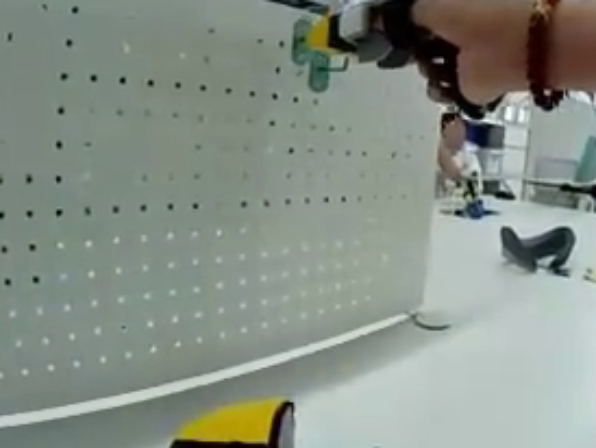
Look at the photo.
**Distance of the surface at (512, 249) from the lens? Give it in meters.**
The camera is 0.865m from the surface at (512, 249).

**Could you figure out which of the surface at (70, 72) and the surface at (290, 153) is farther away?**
Looks like the surface at (290, 153).

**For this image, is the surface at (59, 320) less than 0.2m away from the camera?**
no

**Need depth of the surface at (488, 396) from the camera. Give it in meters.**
I'd estimate 0.418m.

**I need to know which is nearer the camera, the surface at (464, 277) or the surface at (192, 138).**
Going with the surface at (192, 138).

